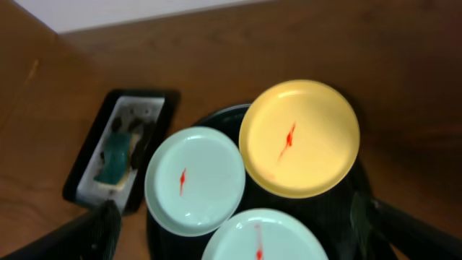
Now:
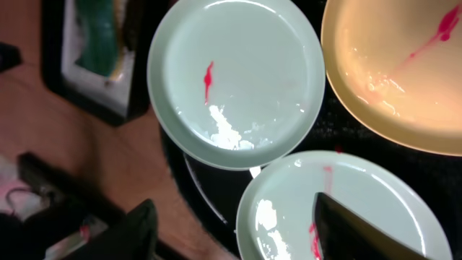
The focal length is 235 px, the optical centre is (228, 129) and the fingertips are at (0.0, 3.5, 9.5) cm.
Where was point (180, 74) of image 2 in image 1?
[166, 177]
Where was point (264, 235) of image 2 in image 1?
out of view
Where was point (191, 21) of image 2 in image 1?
[175, 148]
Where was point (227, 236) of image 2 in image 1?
out of view
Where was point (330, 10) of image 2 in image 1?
[241, 135]
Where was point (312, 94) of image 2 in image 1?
[241, 180]
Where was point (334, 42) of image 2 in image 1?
[247, 151]
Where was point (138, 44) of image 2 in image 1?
[141, 163]
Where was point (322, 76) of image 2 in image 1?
[243, 168]
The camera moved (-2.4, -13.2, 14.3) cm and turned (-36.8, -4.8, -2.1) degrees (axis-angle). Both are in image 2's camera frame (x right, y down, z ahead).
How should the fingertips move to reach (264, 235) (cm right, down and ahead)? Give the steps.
Match in image 1: out of view, so can't triangulate
Estimated depth ≈ 27.2 cm
Right of the camera = (x − centre x) × depth / focal length = (264 − 228) × 27.2 / 235 = 4.2 cm
Down from the camera = (y − centre y) × depth / focal length = (235 − 129) × 27.2 / 235 = 12.3 cm
From the fingertips = (right, down, depth) − fingertips = (4.2, 12.3, 27.2) − (0.0, 3.5, 9.5) = (4.2, 8.8, 17.7) cm
Between the fingers? no
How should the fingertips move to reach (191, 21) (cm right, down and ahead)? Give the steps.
Match in image 1: (175, 148)
Lens distortion: small
With the camera's turn undone = (175, 148) rotated by (36.8, 4.8, 2.1) degrees = (191, -20)
Parallax in y = -20 − 21 = -41 px
Pixels from centre = -20 − 129 = -149 px
Depth = (focal length × move down − pixels from centre × move ahead) / parallax = (235 × (-13.2) − (-149) × 14.3) / (-41) = (-3102 − (-2130.7)) / (-41) = -971.3 / (-41) = 23.7 cm
Right of the camera = (x − centre x) × depth / focal length = (191 − 228) × 23.7 / 235 = -3.7 cm
Down from the camera = (y − centre y) × depth / focal length = (21 − 129) × 23.7 / 235 = -10.9 cm
From the fingertips = (right, down, depth) − fingertips = (-3.7, -10.9, 23.7) − (0.0, 3.5, 9.5) = (-3.7, -14.4, 14.2) cm
Between the fingers? no
